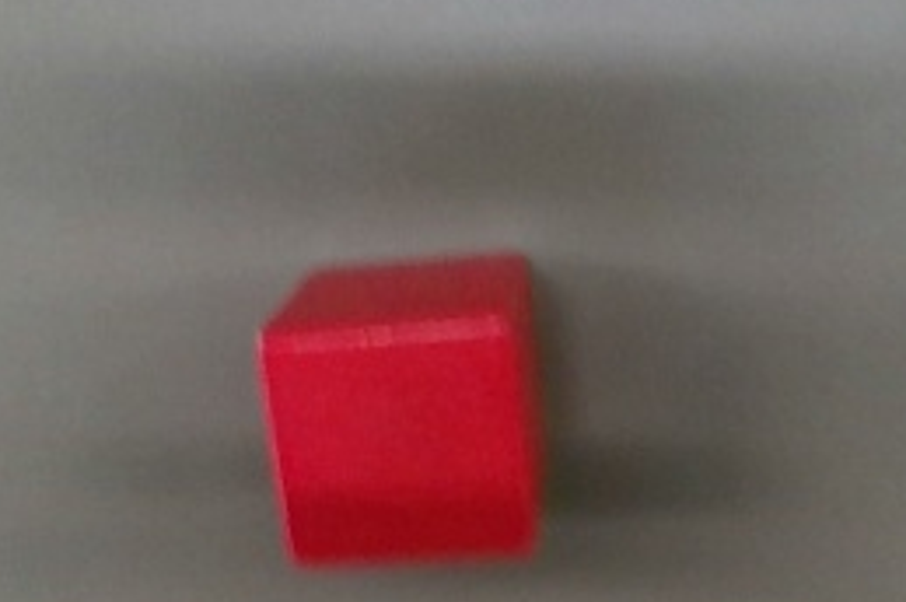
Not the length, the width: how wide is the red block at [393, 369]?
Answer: About 1.9 in across.
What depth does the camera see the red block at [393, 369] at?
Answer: The red block at [393, 369] sits about 9.6 in away.
